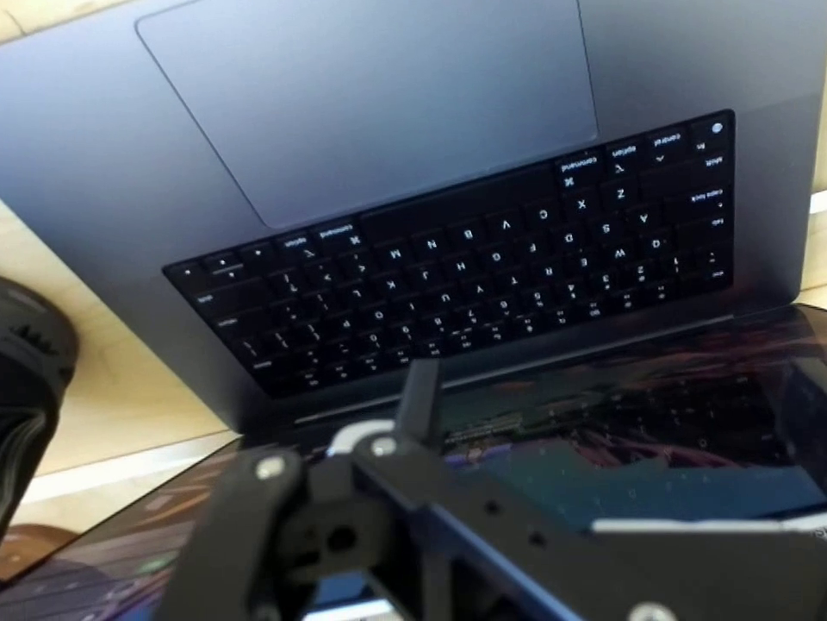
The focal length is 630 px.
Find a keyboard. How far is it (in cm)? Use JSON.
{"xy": [583, 238], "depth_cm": 32.5}
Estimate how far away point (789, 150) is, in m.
0.302
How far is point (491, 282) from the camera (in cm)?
33.9
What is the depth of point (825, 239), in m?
0.362
